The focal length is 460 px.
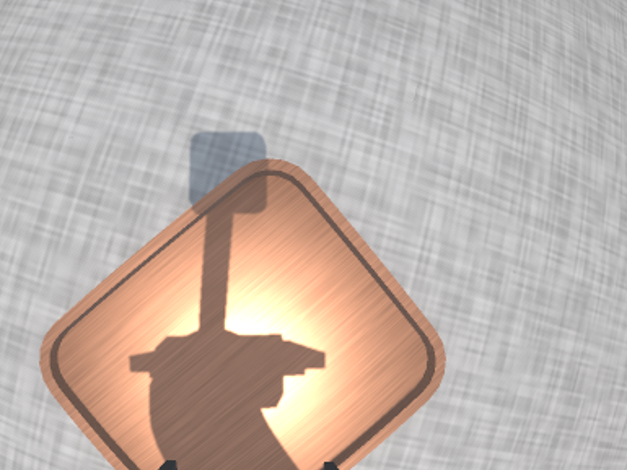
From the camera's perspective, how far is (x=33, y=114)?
29.6cm

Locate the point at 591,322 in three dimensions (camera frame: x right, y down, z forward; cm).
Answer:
(24.4, 7.3, 35.0)

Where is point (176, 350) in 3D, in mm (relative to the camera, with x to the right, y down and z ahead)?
(-90, 77, 291)

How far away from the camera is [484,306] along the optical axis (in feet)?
1.094

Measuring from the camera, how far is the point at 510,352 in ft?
1.093

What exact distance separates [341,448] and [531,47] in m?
0.376

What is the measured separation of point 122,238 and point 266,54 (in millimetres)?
171

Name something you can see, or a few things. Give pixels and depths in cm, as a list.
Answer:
- tray [245, 355]: 29.8 cm

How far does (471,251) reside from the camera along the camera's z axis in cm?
33.7

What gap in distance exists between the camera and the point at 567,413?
337mm

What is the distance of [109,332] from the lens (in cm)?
28.5

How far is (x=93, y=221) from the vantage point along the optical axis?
0.967 feet

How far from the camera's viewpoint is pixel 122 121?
30.7 cm
